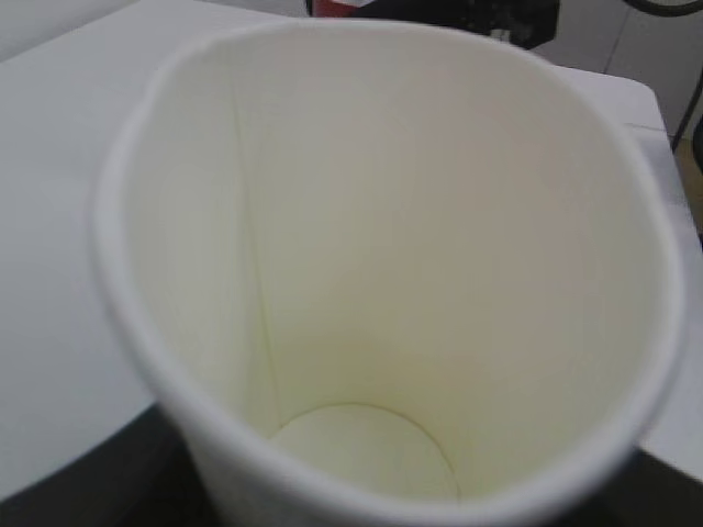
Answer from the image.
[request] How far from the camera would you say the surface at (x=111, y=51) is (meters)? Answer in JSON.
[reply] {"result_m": 0.537}
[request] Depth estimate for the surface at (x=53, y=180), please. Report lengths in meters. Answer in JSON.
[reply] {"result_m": 0.363}
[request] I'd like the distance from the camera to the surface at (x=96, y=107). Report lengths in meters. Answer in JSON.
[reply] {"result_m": 0.445}
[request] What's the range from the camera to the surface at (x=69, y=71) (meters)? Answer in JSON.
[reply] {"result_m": 0.492}
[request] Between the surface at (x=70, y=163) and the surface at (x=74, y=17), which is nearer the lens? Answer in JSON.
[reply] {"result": "surface at (x=70, y=163)"}
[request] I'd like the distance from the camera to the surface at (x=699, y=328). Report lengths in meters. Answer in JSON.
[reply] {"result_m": 0.300}
